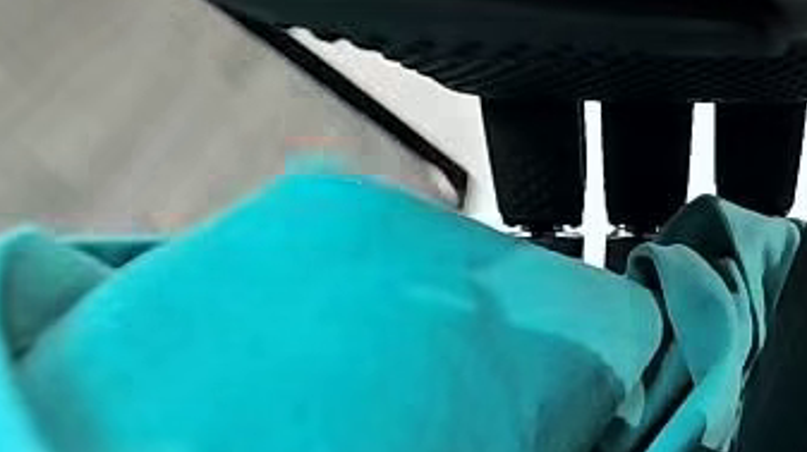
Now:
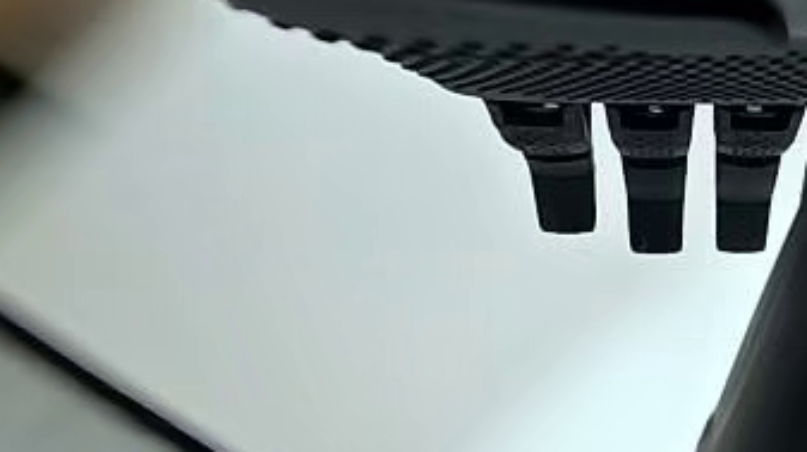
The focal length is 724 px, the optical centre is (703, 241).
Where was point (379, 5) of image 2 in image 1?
on the gripper
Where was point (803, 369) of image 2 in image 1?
on the gripper
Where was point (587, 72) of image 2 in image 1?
on the gripper
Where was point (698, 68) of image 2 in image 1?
on the gripper
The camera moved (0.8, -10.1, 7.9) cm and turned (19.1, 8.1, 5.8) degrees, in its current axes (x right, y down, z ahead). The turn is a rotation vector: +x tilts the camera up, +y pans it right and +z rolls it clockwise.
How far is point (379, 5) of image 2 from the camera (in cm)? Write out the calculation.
Same point in image 1: it moves with the camera, so can't triangulate
Depth by eye ~ 6.2 cm
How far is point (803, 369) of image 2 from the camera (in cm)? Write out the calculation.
Same point in image 1: it moves with the camera, so can't triangulate
Depth by eye ~ 6.7 cm
